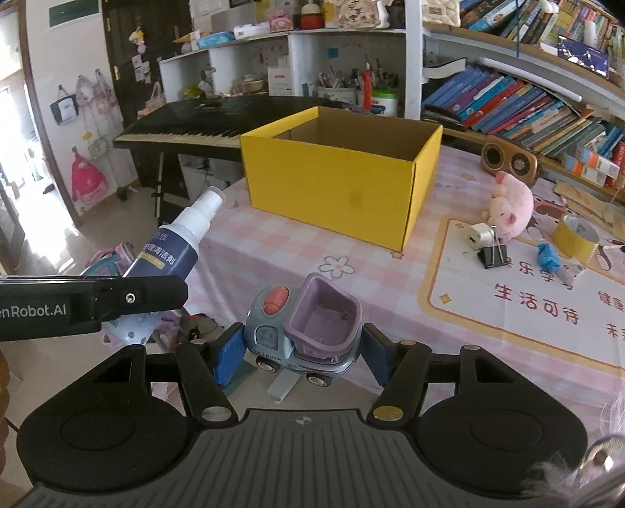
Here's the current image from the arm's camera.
Input: dist point (x=200, y=88) to point (x=301, y=54)?
1. 1761 mm 2. 974 mm 3. 298 mm 4. 539 mm
Output: 4
Input: dist point (x=391, y=193) to point (x=404, y=275)?
1. 43 mm 2. 92 mm 3. 195 mm
Output: 2
Input: dist point (x=438, y=370) to point (x=292, y=430)?
1. 91 mm 2. 32 mm 3. 54 mm
Output: 3
Input: From the camera, how far is point (x=438, y=370)?
1. 81 mm 2. 127 mm
Output: 1
Input: Find the depth of point (x=301, y=54).
1. 805 mm 2. 424 mm 3. 1531 mm 4. 2910 mm
Output: 1
Input: how much farther is point (x=200, y=88) compared to point (x=404, y=275)
1. 1139 mm 2. 534 mm 3. 779 mm 4. 1664 mm
Output: 3
Input: Depth reading at point (x=223, y=86)?
1. 1642 mm 2. 1037 mm
Output: 2
